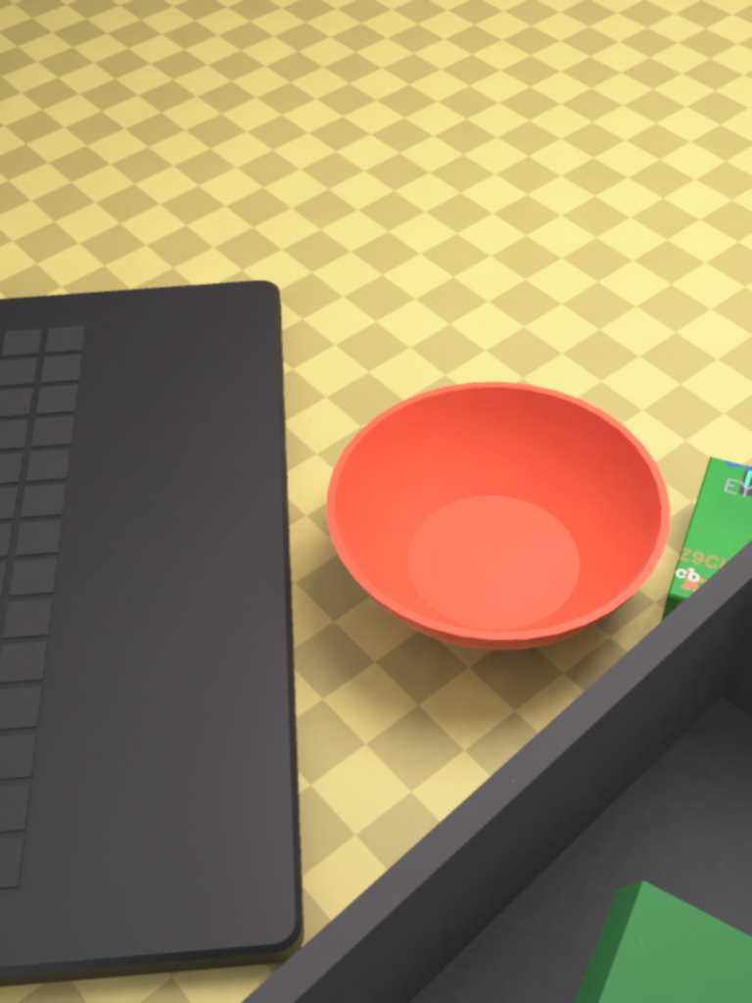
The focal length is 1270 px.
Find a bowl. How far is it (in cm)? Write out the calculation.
Location: (497, 513)
Edge pixels: (328, 521), (670, 509)
Apparent size = sqrt((670 - 328)^2 + (521 - 509)^2) = 342 px
True size: about 12.1 cm
Distance from the camera = focal length * true size / apparent size = 1270 * 12.1 / 342 = 44.9 cm
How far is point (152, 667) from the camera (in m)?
0.444
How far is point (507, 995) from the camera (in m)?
0.374
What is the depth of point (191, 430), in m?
0.521
